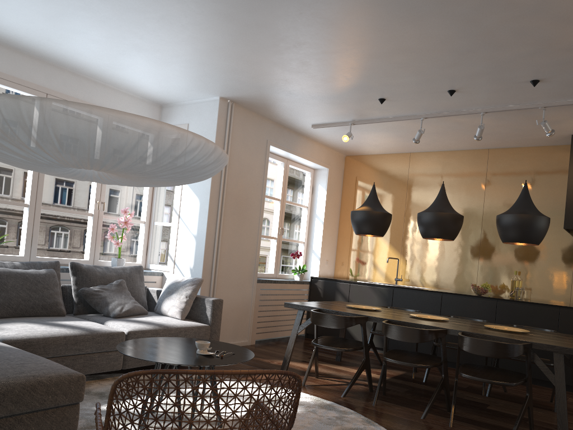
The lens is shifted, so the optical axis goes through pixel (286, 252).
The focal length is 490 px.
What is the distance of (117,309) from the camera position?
4.38 metres

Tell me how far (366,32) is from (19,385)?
3.14 meters

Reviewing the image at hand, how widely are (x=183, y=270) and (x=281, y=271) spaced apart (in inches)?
1872

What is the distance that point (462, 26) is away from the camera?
11.1ft

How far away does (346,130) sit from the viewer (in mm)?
6262

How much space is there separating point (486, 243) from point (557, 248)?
81 cm

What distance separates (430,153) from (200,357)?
5.15 metres

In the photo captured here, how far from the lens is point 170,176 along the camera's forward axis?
2593mm

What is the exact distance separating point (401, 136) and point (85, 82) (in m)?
3.75

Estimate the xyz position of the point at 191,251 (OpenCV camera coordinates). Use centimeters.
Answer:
(-105, -1, 549)

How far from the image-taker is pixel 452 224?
437 centimetres

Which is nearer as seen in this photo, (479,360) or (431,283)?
(479,360)

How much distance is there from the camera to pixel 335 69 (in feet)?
14.2

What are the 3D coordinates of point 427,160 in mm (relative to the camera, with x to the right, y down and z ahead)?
(1980, -1286, 6933)

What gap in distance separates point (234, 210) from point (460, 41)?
3016 millimetres

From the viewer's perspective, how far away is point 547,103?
463 centimetres

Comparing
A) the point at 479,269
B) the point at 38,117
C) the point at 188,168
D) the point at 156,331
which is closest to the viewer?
the point at 38,117

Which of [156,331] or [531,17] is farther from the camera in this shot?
[156,331]

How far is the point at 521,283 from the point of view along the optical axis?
20.1ft

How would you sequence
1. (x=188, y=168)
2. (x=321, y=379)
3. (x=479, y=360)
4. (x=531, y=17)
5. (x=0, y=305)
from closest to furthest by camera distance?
(x=188, y=168)
(x=531, y=17)
(x=0, y=305)
(x=321, y=379)
(x=479, y=360)

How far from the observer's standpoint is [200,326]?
4.61m

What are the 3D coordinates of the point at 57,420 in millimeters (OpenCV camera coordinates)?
(-1141, 839, 2464)
